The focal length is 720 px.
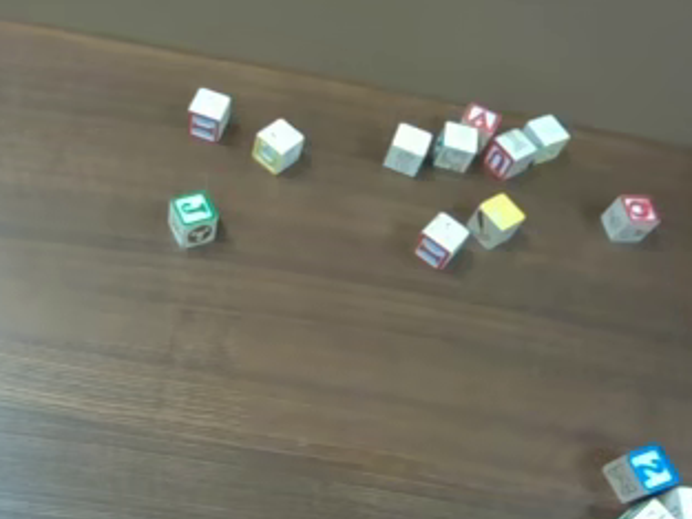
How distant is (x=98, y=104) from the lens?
632 millimetres

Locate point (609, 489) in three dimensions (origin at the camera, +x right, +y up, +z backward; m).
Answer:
(0.190, -0.169, -0.543)

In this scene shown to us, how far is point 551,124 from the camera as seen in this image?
2.316 feet

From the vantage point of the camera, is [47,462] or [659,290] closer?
[47,462]

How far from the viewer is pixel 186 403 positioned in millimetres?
495

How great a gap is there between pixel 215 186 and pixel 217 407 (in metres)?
0.20

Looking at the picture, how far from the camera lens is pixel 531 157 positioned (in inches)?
27.25

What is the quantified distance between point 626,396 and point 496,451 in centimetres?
12.8

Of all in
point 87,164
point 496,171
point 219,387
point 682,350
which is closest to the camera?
point 219,387

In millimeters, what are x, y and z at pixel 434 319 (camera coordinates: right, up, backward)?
(68, -49, -589)

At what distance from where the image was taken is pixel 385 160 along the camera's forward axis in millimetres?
663

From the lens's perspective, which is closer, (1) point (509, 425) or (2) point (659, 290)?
(1) point (509, 425)

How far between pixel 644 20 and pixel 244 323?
429 millimetres

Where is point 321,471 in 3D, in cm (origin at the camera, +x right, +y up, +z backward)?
(-1.8, -14.8, -49.3)

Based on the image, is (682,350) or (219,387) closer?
(219,387)

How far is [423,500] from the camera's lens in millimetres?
501

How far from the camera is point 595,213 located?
0.70 m

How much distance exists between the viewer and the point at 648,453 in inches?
20.96

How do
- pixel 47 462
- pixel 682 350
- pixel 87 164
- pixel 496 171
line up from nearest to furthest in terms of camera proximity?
pixel 47 462
pixel 87 164
pixel 682 350
pixel 496 171

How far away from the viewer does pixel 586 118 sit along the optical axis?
2.484ft

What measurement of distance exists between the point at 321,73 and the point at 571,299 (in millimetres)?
315

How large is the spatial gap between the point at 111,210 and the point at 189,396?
175mm

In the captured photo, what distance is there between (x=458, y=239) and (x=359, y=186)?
105 millimetres
